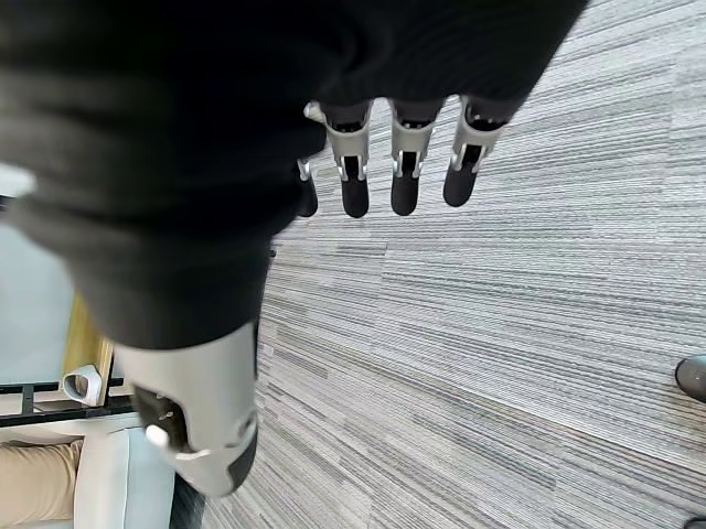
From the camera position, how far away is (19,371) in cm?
108.9

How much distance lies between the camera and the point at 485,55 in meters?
0.064

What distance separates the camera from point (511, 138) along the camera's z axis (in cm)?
71.8

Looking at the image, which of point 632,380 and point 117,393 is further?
point 117,393

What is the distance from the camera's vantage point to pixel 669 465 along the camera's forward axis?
0.483 m

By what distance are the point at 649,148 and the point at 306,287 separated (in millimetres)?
892

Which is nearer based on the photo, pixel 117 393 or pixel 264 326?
pixel 117 393

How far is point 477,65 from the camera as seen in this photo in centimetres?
6.6

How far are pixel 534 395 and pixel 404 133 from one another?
64.4 cm

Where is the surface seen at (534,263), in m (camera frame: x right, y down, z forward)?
(0.365, -0.034, 0.656)

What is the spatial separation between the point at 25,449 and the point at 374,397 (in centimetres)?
153.6

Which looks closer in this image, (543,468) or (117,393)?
(543,468)

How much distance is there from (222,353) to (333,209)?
108.4 cm

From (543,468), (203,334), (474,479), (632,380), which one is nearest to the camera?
(203,334)

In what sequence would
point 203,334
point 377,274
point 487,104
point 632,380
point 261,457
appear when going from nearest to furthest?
1. point 203,334
2. point 487,104
3. point 632,380
4. point 377,274
5. point 261,457

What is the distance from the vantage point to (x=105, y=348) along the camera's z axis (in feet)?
3.573

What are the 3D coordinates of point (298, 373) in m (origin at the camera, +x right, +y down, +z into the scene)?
(-0.129, 0.297, 1.144)

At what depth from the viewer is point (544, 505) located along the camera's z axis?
1.935 feet

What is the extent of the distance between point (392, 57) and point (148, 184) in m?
0.046

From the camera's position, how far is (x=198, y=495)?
1.563 metres

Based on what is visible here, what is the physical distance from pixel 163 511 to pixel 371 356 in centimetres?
109.9

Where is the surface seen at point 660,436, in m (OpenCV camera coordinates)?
(0.456, 0.220, 0.496)

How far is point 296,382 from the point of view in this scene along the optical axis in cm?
114.7
